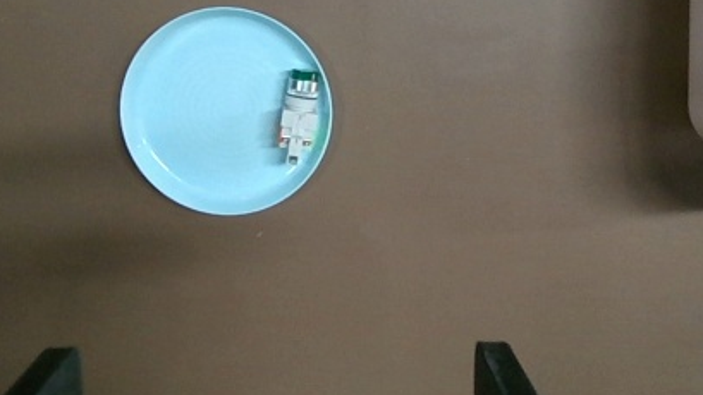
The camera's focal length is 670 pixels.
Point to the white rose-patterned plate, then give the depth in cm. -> I can't find the white rose-patterned plate in this picture.
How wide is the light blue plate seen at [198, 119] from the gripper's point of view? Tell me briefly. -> The light blue plate seen at [198, 119]: about 18.6 centimeters.
